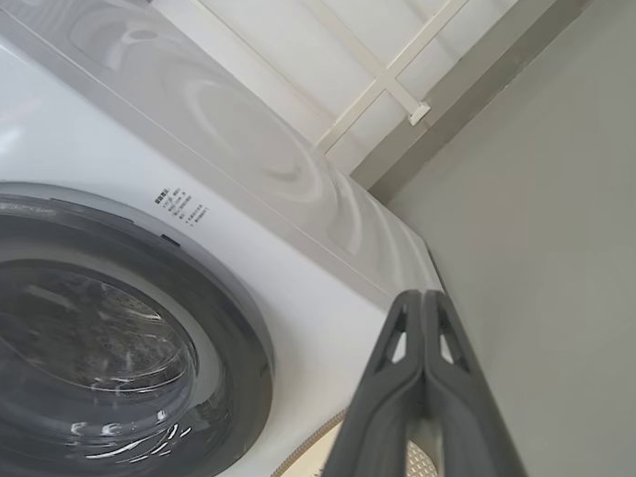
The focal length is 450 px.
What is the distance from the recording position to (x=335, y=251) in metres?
0.558

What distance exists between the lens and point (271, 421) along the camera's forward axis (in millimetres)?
628

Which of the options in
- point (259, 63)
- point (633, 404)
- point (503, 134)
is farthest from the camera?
point (259, 63)

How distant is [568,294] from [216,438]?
0.484m

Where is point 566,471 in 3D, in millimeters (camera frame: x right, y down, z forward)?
(256, 244, 434)

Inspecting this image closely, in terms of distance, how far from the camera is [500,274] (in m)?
0.688

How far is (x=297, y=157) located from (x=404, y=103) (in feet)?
1.851

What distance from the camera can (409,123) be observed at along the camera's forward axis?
3.958 ft

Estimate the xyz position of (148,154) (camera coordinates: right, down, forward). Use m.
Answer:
(-0.152, -0.078, 0.451)

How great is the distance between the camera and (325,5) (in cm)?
103.5

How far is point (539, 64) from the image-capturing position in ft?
3.224

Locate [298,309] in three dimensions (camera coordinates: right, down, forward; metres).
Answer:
(-0.020, 0.082, 0.536)

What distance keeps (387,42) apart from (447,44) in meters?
0.182

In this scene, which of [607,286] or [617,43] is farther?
[617,43]

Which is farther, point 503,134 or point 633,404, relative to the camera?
point 503,134

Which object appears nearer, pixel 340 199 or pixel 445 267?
pixel 340 199

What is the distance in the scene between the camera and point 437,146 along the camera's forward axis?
1.151 meters

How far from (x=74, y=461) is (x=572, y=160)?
2.765 ft

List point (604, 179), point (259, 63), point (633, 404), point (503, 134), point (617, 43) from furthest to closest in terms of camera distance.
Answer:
point (259, 63) → point (503, 134) → point (617, 43) → point (604, 179) → point (633, 404)

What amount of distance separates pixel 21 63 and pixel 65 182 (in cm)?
10.7

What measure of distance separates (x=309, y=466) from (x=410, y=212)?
629 millimetres

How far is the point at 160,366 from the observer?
0.633m

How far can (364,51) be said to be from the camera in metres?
1.083
